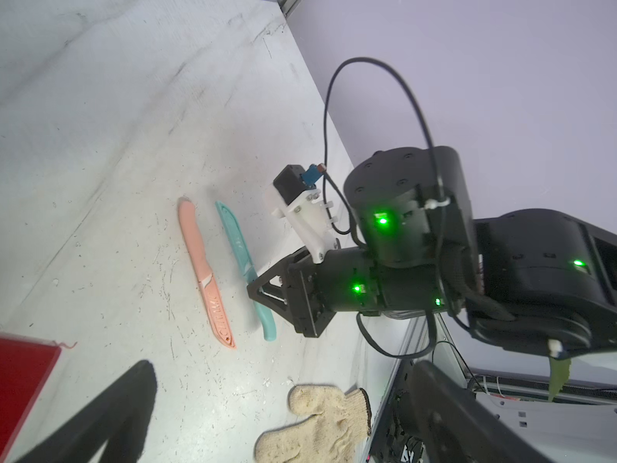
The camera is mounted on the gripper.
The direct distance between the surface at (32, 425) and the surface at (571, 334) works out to 361 mm.
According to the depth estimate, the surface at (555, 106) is 452 mm from the camera.
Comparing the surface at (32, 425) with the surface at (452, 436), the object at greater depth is the surface at (32, 425).
